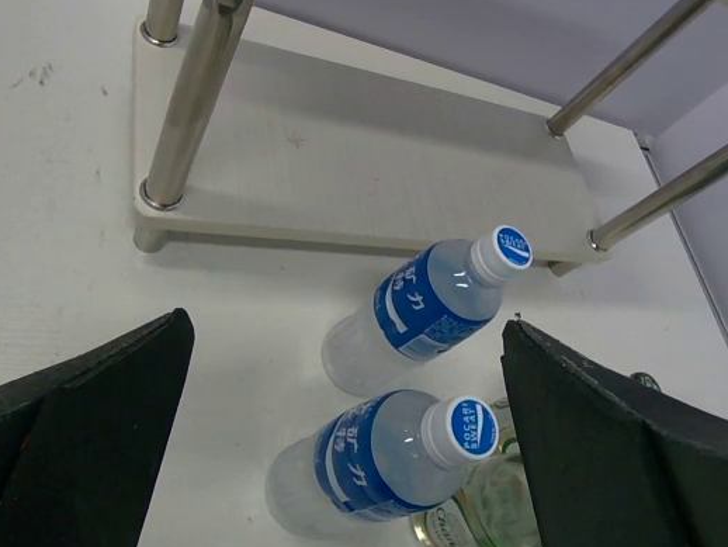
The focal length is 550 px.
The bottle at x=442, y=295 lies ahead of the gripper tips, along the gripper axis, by 12.0 centimeters.
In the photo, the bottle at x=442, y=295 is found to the right of the gripper.
